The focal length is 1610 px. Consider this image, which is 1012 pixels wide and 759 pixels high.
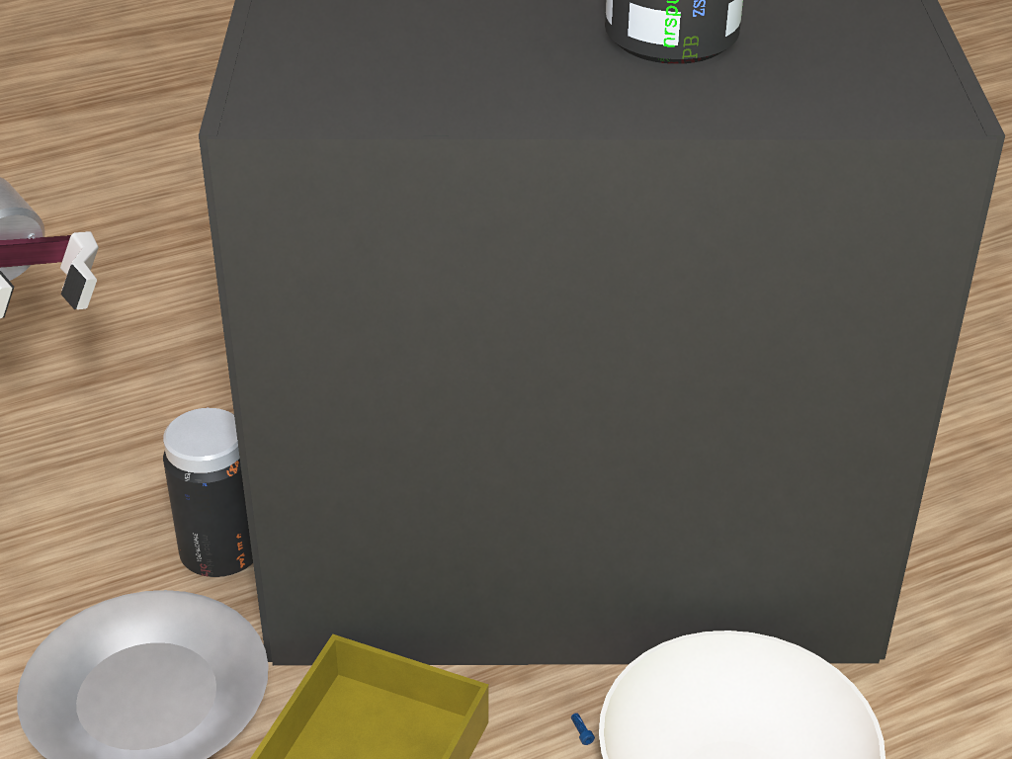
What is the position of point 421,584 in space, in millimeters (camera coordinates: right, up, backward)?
(-55, -133, -1045)

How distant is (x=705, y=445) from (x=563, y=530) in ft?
0.359

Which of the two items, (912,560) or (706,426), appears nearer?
(706,426)

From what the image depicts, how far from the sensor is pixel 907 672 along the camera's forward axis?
3.583 feet

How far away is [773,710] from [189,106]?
37.86 inches

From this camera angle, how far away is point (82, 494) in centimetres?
122.4

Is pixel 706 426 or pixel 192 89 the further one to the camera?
pixel 192 89

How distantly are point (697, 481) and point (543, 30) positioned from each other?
0.946ft

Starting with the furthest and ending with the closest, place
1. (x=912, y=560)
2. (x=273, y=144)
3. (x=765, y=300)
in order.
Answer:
(x=912, y=560)
(x=765, y=300)
(x=273, y=144)

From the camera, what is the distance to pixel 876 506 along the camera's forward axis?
1006 millimetres

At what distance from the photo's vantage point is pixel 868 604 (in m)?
1.061

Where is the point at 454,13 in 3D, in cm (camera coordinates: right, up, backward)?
(-3.1, 21.7, -95.3)

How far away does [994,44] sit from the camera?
5.954 feet

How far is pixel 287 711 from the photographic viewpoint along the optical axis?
101.4 centimetres

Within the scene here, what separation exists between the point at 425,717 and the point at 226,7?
3.558 ft

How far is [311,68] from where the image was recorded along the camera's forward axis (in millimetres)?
898

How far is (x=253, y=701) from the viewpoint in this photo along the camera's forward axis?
1.046m
